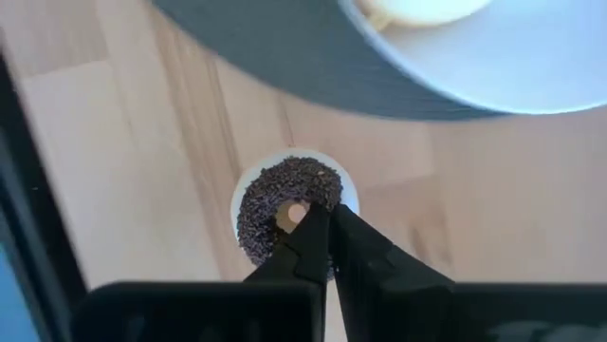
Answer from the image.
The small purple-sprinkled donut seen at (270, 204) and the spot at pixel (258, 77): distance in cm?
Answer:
My estimate is 6.2 cm.
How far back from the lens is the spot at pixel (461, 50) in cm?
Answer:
Looks like 12.3 cm.
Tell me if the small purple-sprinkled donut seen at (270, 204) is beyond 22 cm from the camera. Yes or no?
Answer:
no
